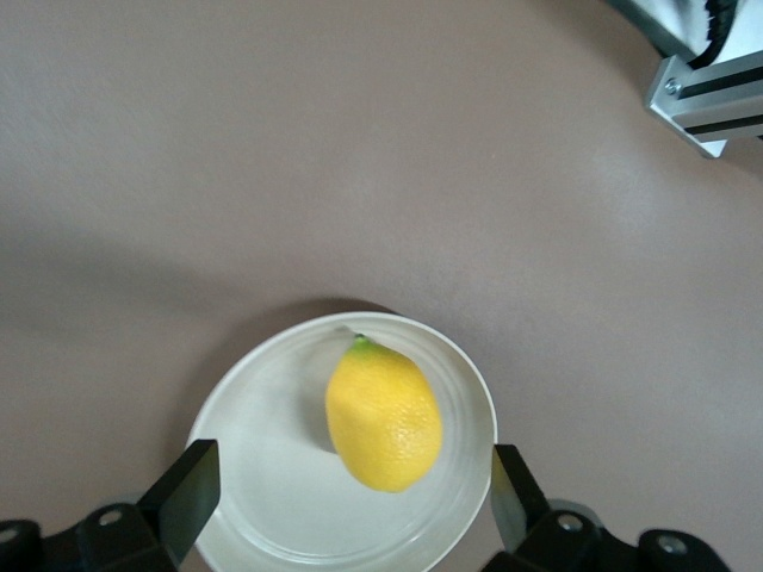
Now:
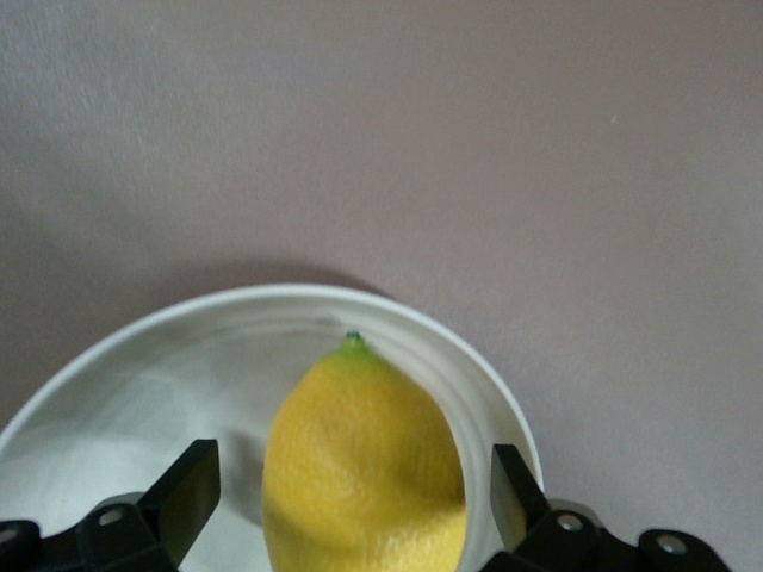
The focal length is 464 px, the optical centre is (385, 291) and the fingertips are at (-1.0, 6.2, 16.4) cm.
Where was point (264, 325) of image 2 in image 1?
[306, 340]
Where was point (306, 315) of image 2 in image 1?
[329, 329]
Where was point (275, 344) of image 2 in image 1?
[315, 348]
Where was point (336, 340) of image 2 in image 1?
[350, 338]
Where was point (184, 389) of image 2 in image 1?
[271, 384]
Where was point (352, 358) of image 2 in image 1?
[361, 349]
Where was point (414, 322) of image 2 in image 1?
[393, 320]
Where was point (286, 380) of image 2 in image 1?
[326, 367]
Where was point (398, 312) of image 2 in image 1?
[385, 318]
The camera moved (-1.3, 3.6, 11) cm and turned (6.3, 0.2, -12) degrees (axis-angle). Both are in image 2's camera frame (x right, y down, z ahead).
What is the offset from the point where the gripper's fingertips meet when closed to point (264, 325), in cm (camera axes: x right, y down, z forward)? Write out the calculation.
In image 1: (306, 340)
Lens distortion: small
With the camera's turn undone = (306, 340) rotated by (-6.3, -0.2, 12) degrees = (289, 374)
Disparity in y = 374 − 325 = 49 px
Pixels from centre = 374 − 291 = 83 px
Depth = (focal length × move down − pixels from centre × move ahead) / disparity = (464 × 3.6 − 83 × 11) / 49 = (1670.4 − 913) / 49 = 757.4 / 49 = 15.5 cm
Right of the camera = (x − centre x) × depth / focal length = (264 − 385) × 15.5 / 464 = -4.0 cm
Down from the camera = (y − centre y) × depth / focal length = (325 − 291) × 15.5 / 464 = 1.1 cm
Offset = (right, down, depth) − fingertips = (-4.0, 1.1, 15.5) − (-1.0, 6.2, 16.4) = (-3.0, -5.1, -0.9) cm
If I closed now, would that point be between the fingertips? no
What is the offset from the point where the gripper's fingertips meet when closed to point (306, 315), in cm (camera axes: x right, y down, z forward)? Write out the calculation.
In image 1: (329, 329)
Lens distortion: small
With the camera's turn undone = (329, 329) rotated by (-6.3, -0.2, 12) degrees = (314, 368)
Disparity in y = 368 − 315 = 53 px
Pixels from centre = 368 − 291 = 77 px
Depth = (focal length × move down − pixels from centre × move ahead) / disparity = (464 × 3.6 − 77 × 11) / 53 = (1670.4 − 847) / 53 = 823.4 / 53 = 15.5 cm
Right of the camera = (x − centre x) × depth / focal length = (306 − 385) × 15.5 / 464 = -2.6 cm
Down from the camera = (y − centre y) × depth / focal length = (315 − 291) × 15.5 / 464 = 0.8 cm
Offset = (right, down, depth) − fingertips = (-2.6, 0.8, 15.5) − (-1.0, 6.2, 16.4) = (-1.6, -5.4, -0.9) cm
If I closed now, would that point be between the fingertips? no
